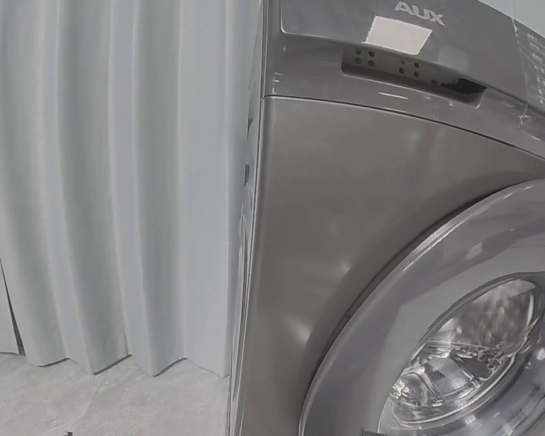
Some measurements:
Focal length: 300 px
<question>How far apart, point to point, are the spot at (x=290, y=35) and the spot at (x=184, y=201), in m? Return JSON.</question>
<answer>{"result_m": 0.636}</answer>
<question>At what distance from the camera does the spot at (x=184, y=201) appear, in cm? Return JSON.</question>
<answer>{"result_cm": 77.9}</answer>
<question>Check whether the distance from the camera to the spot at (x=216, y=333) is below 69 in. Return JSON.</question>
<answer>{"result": true}</answer>
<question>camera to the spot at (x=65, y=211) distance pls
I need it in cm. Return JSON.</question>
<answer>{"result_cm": 66.2}</answer>
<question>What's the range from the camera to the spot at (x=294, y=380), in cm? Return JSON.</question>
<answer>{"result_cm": 26.2}</answer>
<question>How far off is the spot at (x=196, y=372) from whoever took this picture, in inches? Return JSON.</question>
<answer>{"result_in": 33.8}</answer>
